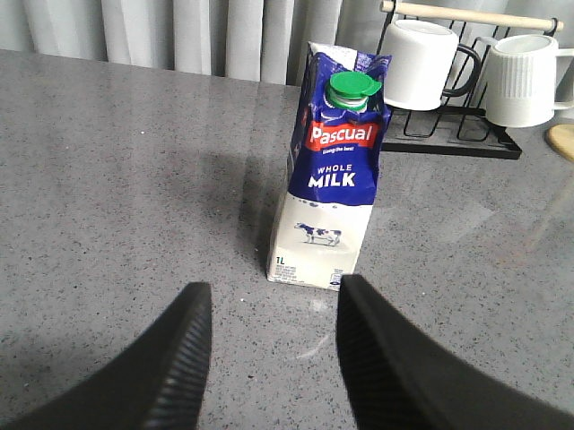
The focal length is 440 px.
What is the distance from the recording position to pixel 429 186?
564 mm

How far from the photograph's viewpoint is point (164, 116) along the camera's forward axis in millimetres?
609

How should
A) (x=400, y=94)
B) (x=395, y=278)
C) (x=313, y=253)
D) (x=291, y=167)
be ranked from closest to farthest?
1. (x=291, y=167)
2. (x=313, y=253)
3. (x=395, y=278)
4. (x=400, y=94)

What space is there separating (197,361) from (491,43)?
23.46 inches

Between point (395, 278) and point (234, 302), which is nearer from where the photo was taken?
point (234, 302)

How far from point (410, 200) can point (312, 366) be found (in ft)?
0.869

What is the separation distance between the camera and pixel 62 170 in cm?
48.6

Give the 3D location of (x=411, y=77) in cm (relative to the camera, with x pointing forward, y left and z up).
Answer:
(54.0, -15.1, 14.4)

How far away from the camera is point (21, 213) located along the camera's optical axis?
427 millimetres

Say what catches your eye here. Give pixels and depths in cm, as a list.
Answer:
- milk [330, 179]: 32.3 cm

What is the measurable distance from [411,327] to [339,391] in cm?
27.3

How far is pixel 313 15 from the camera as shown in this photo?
27.73 inches

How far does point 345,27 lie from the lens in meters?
0.726

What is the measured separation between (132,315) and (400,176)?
14.54 inches

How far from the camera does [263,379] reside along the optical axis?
1.085 feet

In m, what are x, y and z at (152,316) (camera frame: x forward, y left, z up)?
(0.359, 0.110, -0.099)

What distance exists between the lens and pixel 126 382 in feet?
0.234
